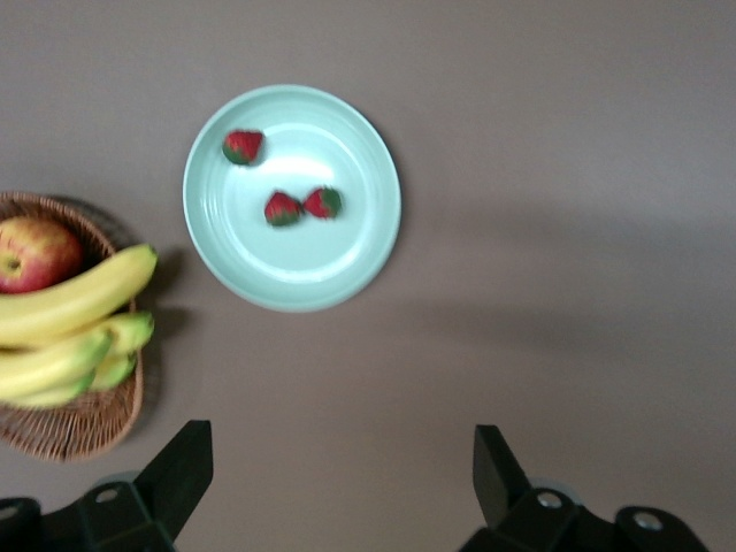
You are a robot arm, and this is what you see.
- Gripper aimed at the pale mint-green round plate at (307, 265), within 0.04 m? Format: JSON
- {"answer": false}
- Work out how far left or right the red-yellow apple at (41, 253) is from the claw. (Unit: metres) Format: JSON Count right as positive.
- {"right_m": -0.28}
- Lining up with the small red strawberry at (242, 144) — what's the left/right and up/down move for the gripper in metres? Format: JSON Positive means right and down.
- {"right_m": -0.10, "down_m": -0.16}
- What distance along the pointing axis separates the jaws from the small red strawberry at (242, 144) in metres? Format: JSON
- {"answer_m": 0.24}
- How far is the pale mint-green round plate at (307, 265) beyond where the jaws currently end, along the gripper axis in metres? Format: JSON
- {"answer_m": 0.27}
